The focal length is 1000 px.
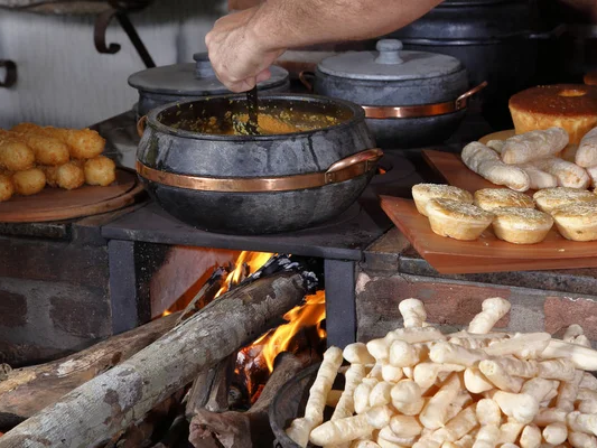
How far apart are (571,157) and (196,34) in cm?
260

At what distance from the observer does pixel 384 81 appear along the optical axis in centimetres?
341

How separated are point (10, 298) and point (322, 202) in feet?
3.60

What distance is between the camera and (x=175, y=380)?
2322 millimetres

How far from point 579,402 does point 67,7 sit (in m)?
4.21

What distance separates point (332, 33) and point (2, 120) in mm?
3985

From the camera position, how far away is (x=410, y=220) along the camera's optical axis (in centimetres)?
266

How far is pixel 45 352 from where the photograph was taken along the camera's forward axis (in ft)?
10.4

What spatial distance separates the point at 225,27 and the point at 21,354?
4.13 ft

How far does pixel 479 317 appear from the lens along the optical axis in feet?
6.98

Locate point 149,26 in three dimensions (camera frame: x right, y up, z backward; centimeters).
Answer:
(-79, 105, -529)

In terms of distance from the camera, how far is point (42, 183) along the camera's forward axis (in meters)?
3.20

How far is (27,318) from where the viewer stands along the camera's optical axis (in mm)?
3170

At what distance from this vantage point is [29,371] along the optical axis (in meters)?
2.59

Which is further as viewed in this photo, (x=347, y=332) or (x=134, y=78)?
(x=134, y=78)

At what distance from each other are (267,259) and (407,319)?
1.19m

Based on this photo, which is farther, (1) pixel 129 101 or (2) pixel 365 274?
(1) pixel 129 101

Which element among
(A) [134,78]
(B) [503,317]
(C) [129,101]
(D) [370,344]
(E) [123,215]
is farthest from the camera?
(C) [129,101]

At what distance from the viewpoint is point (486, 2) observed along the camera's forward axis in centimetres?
381

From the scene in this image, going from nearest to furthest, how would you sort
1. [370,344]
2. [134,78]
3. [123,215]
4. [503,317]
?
[370,344] < [503,317] < [123,215] < [134,78]

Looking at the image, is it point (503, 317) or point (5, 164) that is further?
point (5, 164)

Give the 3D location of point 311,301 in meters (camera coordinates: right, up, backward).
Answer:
(0.04, -0.24, -3.06)

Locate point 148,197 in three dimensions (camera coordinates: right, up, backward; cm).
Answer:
(-49, 9, -323)
